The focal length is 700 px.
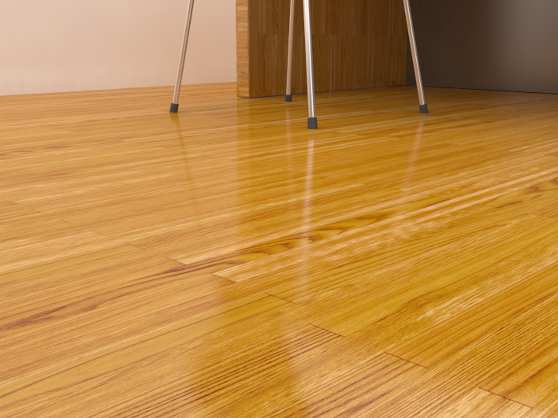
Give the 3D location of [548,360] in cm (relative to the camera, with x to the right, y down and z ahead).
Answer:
(14, 8, 35)

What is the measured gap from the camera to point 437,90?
6.96 ft

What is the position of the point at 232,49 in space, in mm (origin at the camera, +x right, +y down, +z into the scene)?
(-172, -586, 2539)

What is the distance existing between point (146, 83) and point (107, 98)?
432mm

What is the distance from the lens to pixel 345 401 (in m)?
0.32

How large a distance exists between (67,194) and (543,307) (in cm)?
49

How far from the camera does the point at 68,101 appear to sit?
1793 mm

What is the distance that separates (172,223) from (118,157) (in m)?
0.37

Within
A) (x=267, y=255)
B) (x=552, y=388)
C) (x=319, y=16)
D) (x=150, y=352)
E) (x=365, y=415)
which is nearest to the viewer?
(x=365, y=415)

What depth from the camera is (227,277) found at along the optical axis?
0.48 m

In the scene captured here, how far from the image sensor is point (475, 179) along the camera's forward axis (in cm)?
80

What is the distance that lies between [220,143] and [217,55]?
1.50 m

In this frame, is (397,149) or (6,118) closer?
(397,149)

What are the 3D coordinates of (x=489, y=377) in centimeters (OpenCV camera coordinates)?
(10, 8, 34)

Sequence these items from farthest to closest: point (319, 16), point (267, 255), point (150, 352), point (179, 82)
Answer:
1. point (319, 16)
2. point (179, 82)
3. point (267, 255)
4. point (150, 352)

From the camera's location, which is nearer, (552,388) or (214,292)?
(552,388)

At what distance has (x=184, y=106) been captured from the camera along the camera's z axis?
165cm

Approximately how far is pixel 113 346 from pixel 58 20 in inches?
73.9

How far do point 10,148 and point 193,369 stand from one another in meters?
0.79

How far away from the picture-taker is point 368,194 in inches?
28.4

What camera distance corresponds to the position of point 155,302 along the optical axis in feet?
1.42

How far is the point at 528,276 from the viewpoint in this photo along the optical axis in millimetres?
476

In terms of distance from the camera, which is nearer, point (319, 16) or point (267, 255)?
point (267, 255)
